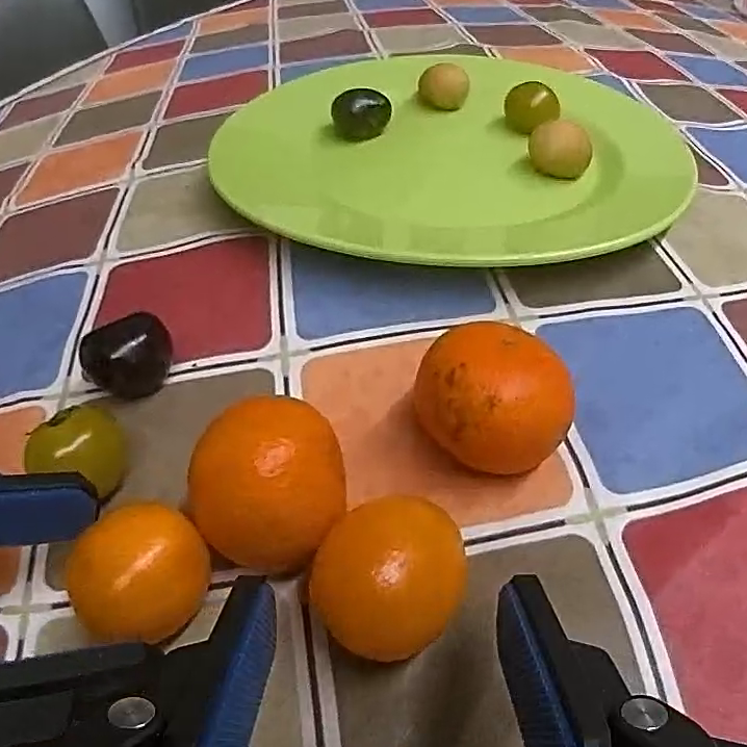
toward the green plate near x=448, y=187, the camera-relative depth direction for the large orange near x=263, y=479: farther
compared to the large orange near x=263, y=479, the tan round fruit near x=559, y=150 is more to the right in this shot.
The vertical direction in the picture that takes the large orange near x=263, y=479 to the tan round fruit near x=559, y=150 is up.
Left/right direction to push the large orange near x=263, y=479 to the green plate near x=448, y=187: right.
Pushing the large orange near x=263, y=479 to the tan round fruit near x=559, y=150 moves it, in depth from the camera, farther
The answer for where the large orange near x=263, y=479 is vertically in the image relative to the green plate near x=448, y=187 is down.
